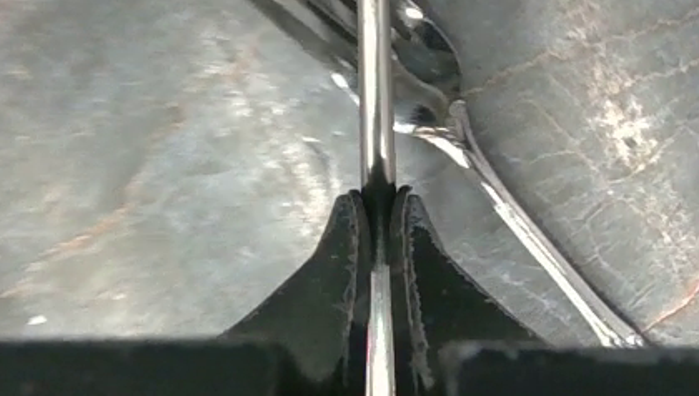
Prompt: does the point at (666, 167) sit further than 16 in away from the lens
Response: no

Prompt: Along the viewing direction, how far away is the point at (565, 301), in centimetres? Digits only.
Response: 19.0

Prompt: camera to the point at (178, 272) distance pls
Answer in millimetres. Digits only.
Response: 207

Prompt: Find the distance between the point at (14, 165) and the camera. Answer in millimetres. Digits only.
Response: 202

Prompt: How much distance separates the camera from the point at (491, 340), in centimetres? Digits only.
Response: 8.0

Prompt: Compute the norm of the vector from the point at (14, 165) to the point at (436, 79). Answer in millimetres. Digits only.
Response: 119

